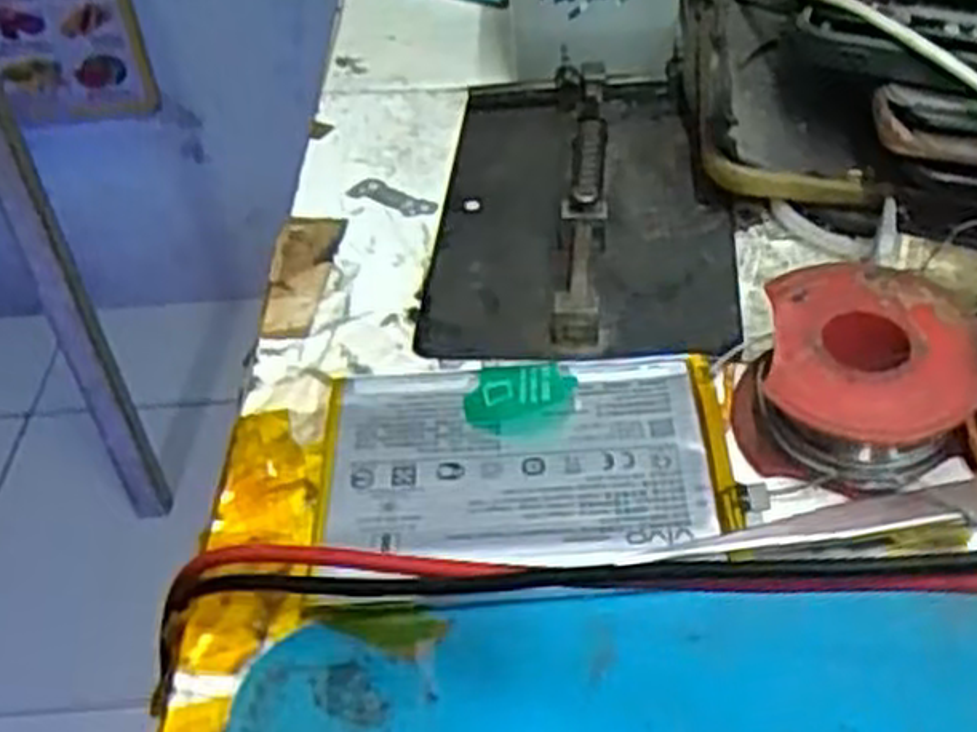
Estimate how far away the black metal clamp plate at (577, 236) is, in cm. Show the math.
Edges: (419, 296), (739, 296)
Actual span ≈ 8.7 cm
Span in pixels = 739 − 419 = 320 px
Focal length ≈ 1190 px
Depth = focal length × actual span / span in pixels = 1190 × 8.7 / 320 = 32.4 cm
